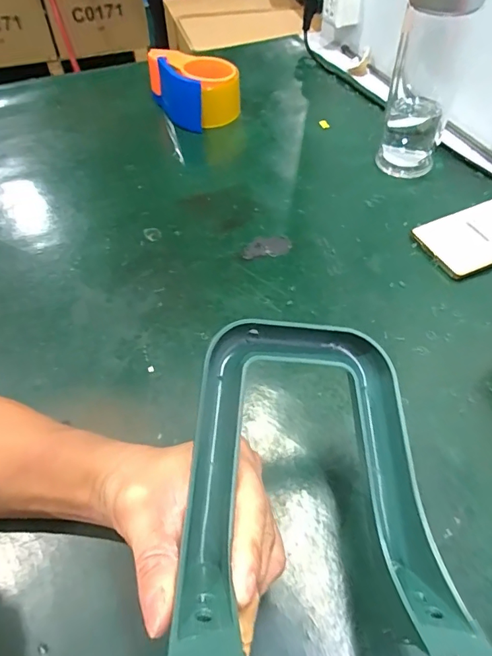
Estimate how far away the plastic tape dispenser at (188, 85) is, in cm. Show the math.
Endpoints: (150, 89), (240, 89)
True size ≈ 13.3 cm
Size in the image = 240 − 150 = 90 px
Focal length ≈ 450 px
Distance from the camera = focal length × true size / size in the image = 450 × 13.3 / 90 = 66.5 cm
